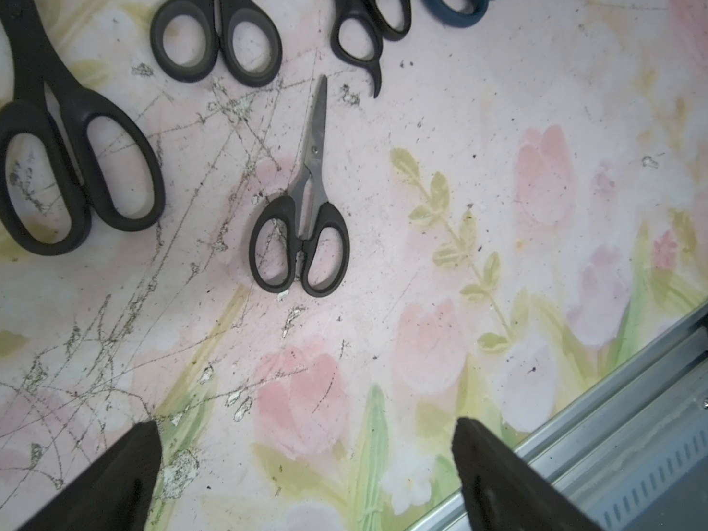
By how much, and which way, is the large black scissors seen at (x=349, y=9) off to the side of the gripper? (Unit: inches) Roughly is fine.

Probably 1 inch right.

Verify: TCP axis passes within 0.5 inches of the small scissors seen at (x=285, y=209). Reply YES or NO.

NO

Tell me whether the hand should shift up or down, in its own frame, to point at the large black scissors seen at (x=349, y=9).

Move up.

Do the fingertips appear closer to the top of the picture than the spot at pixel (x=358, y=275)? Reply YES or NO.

NO.

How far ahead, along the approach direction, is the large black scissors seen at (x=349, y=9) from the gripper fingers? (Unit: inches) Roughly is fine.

6 inches forward.

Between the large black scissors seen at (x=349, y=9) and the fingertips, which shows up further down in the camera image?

The fingertips are further down in the camera image.

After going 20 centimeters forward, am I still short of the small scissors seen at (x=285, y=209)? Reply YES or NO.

NO

